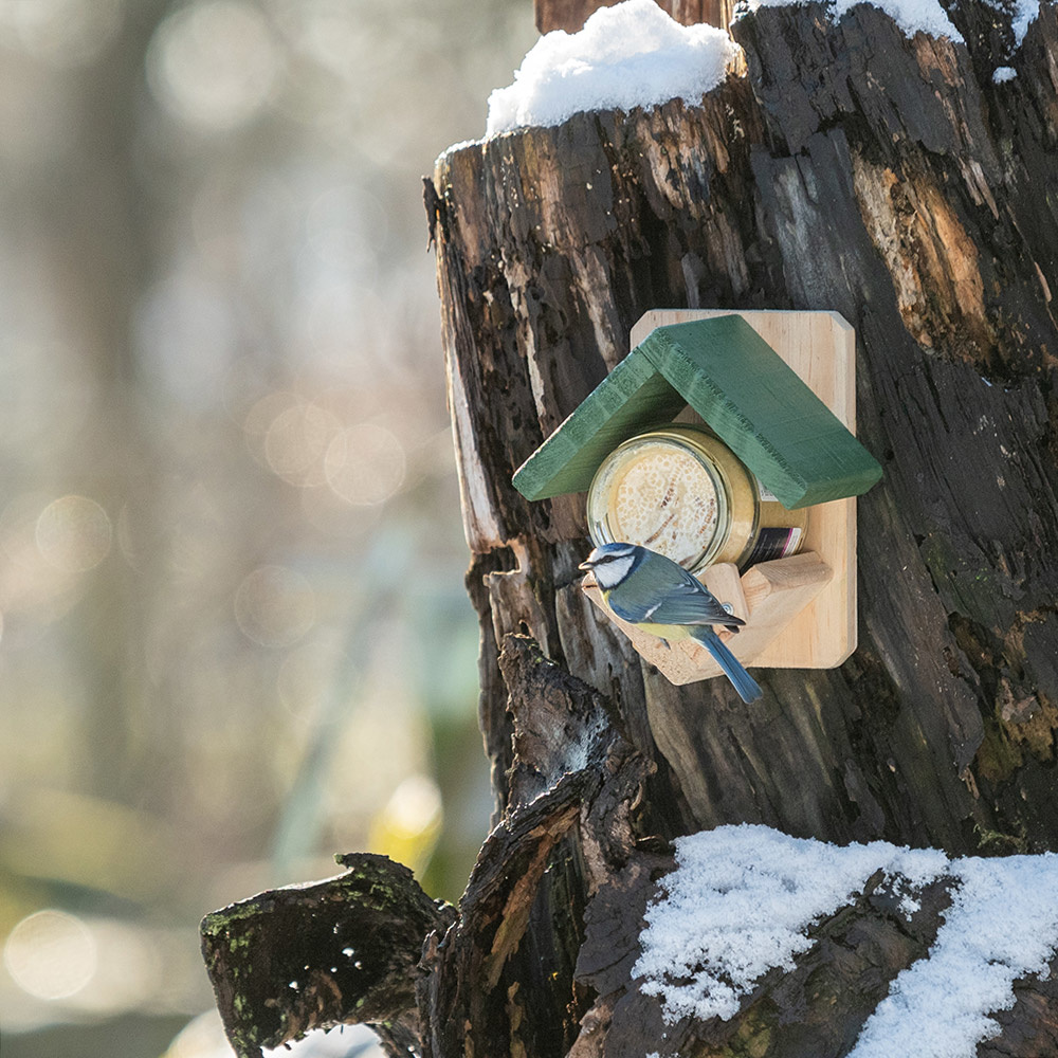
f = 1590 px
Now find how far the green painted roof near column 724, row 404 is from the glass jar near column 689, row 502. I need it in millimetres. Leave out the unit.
55

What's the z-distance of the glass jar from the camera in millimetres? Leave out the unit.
789

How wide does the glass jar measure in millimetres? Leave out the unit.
66

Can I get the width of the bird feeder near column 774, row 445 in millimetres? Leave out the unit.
191

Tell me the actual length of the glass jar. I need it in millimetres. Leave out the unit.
108

